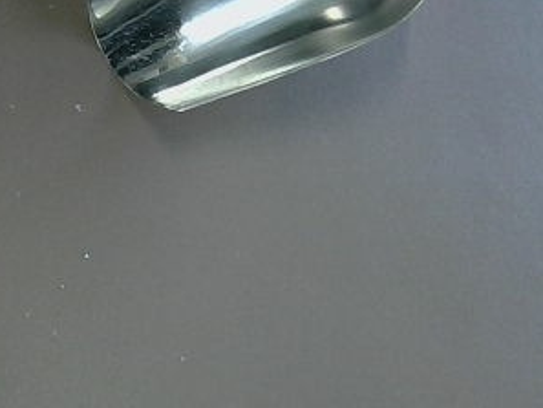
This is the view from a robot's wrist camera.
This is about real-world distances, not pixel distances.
How far from point (19,66) is point (185,297)? A rough figure will do.
Point (19,66) lies at a distance from point (185,297) of about 120 mm.
Say the depth of point (185,297). A rough figure will do.
The z-distance from the camera to point (185,297) is 362 mm.
What's the distance to point (426,328) from the camera position? A rough figure will do.
Relative to the camera, point (426,328) sits at a depth of 386 mm.
Point (19,66) is less than 700 mm from camera, true? Answer yes or no.
Yes.
Distance of point (293,211) from the lens? A rough figure will do.
Seen from the camera, point (293,211) lies at a depth of 370 mm.
the depth at point (348,193)? A rough figure will do.
From where the picture was taken, point (348,193) is about 374 mm away.
